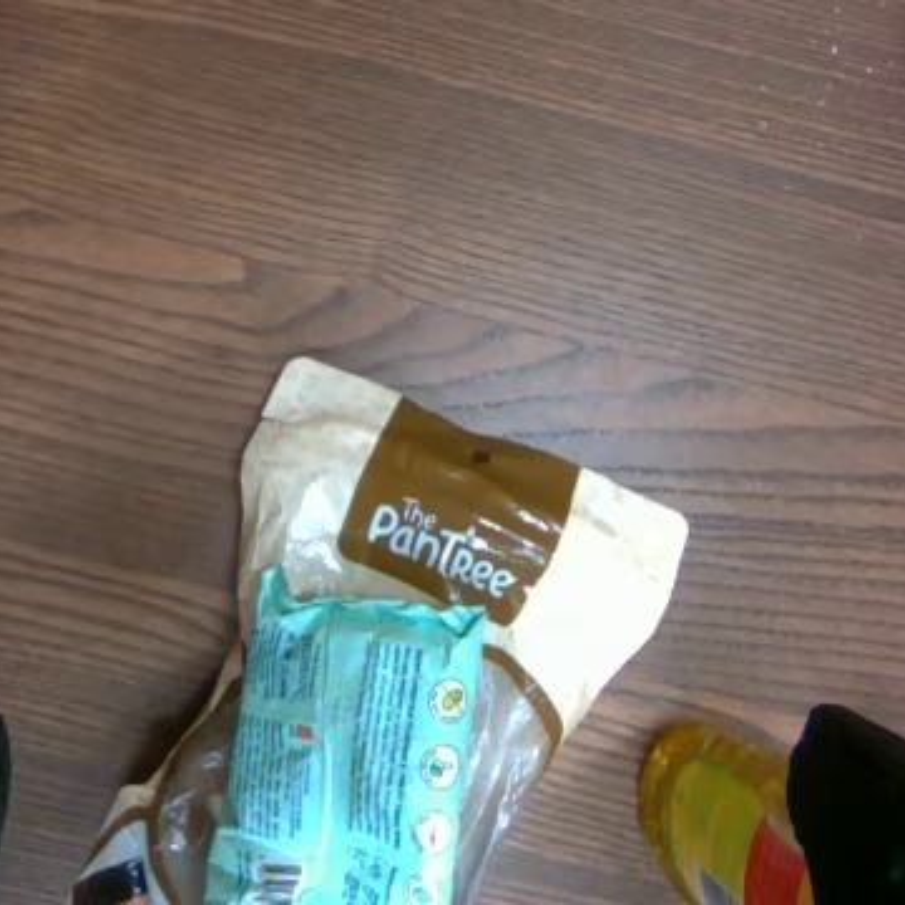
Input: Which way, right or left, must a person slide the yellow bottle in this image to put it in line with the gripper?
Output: left
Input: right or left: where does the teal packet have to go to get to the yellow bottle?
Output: right
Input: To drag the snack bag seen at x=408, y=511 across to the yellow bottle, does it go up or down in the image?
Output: down
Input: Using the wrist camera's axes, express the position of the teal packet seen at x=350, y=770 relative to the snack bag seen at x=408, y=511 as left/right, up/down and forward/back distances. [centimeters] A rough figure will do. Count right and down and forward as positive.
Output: [-2, +8, -3]
